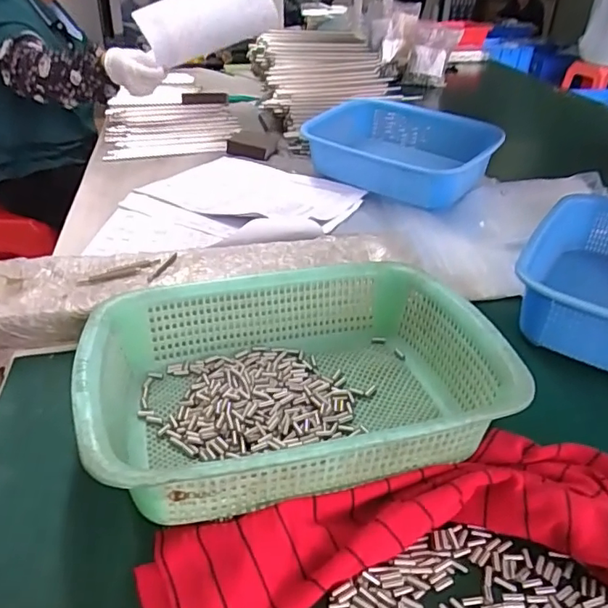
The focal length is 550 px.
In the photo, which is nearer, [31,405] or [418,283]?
[31,405]

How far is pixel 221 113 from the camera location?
117.5 centimetres

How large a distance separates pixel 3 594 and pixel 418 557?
0.835 ft

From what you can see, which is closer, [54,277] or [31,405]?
[31,405]

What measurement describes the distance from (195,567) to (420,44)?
1.562 meters

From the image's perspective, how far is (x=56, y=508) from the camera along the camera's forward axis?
1.215 feet

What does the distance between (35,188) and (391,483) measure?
1207mm

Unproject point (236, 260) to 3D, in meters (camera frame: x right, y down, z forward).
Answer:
(-0.073, -0.047, 0.598)

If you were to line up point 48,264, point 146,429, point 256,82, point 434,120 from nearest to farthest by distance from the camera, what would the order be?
point 146,429 → point 48,264 → point 434,120 → point 256,82

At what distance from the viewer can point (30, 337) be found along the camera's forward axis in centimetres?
50.2

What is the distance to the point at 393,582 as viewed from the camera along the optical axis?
1.086ft

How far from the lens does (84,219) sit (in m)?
0.748

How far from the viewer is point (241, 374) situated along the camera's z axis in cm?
46.7

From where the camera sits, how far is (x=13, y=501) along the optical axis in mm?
370

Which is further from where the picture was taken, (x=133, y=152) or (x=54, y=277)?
(x=133, y=152)

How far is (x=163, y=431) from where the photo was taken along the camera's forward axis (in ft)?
1.376

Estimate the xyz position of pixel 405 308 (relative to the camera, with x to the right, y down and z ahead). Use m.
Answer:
(0.094, 0.004, 0.512)

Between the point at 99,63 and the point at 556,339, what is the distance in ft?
2.979

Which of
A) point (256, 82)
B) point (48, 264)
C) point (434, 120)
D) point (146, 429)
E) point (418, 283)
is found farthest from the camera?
point (256, 82)

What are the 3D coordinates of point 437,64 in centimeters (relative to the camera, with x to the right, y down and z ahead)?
(36.8, -66.3, 151.9)

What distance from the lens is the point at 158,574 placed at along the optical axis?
328 mm

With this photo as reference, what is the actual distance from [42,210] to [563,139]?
1.358m

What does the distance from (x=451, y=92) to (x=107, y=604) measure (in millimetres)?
1852
